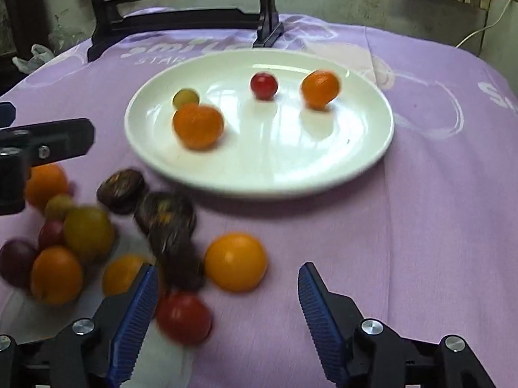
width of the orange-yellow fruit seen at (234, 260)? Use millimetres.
approximately 36mm
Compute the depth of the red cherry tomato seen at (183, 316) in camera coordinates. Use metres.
approximately 0.143m
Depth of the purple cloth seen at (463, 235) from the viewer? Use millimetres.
approximately 177mm
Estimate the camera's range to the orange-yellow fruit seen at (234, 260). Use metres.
approximately 0.161m
